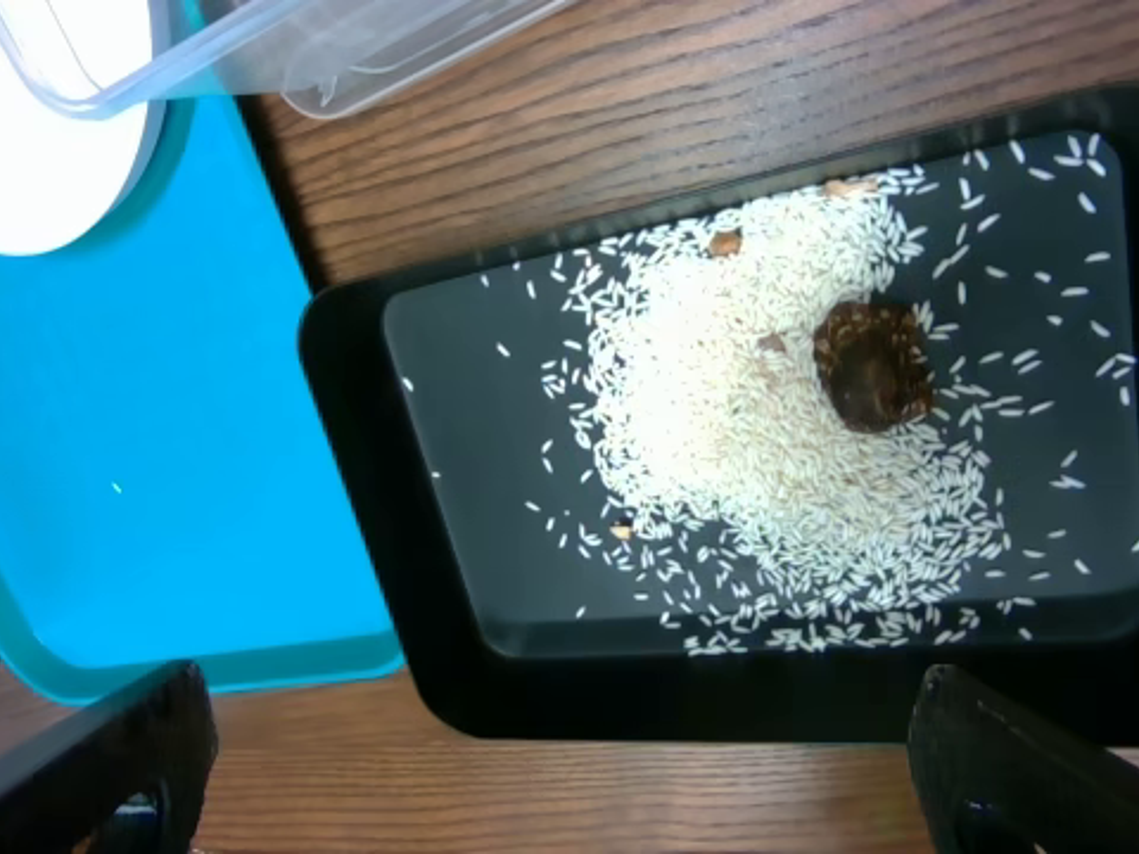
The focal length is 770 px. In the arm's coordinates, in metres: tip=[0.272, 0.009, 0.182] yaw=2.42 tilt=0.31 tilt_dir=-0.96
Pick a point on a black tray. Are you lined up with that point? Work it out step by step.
Black tray: at (1130, 672)
Going straight down, the gripper lands at: (726, 345)
Offset right in the image ~ 0.136 m
Offset up in the image ~ -0.093 m
Image right, in the arm's axes = (cos(yaw), sin(yaw)) = (cos(2.42), sin(2.42)) = (-0.751, 0.661)
Image up, in the arm's axes = (-sin(yaw), cos(yaw)) = (-0.661, -0.751)
Move = offset right * image right + offset up * image up = 0.136 * (-0.751, 0.661) + (-0.093) * (-0.661, -0.751) = (-0.041, 0.160) m
New position = tip + move = (0.272, 0.009) + (-0.041, 0.160) = (0.231, 0.169) m
Length of the move = sqrt((-0.041)**2 + 0.160**2) = 0.165 m
Lined up (within 0.02 m)? 0.165 >= 0.02, so no
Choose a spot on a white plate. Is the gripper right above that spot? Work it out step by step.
White plate: at (13, 174)
Going straight down, the gripper lands at: (726, 345)
Offset right in the image ~ -0.312 m
Offset up in the image ~ 0.053 m
Image right, in the arm's axes = (cos(yaw), sin(yaw)) = (cos(2.42), sin(2.42)) = (-0.751, 0.661)
Image up, in the arm's axes = (-sin(yaw), cos(yaw)) = (-0.661, -0.751)
Move = offset right * image right + offset up * image up = -0.312 * (-0.751, 0.661) + 0.053 * (-0.661, -0.751) = (0.199, -0.246) m
New position = tip + move = (0.272, 0.009) + (0.199, -0.246) = (0.471, -0.237) m
Length of the move = sqrt(0.199**2 + (-0.246)**2) = 0.316 m
Lined up (within 0.02 m)? 0.316 >= 0.02, so no
